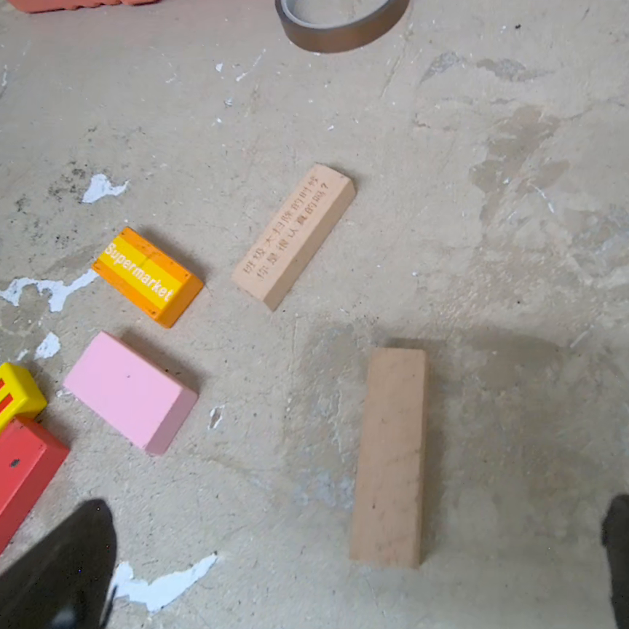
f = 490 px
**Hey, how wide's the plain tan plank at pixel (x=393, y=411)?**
Around 2.5 centimeters.

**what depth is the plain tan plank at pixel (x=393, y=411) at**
Around 20.1 centimeters.

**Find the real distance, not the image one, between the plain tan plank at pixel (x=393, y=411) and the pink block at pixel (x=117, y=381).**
Around 13.2 centimeters.

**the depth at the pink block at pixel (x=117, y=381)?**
Around 23.4 centimeters.

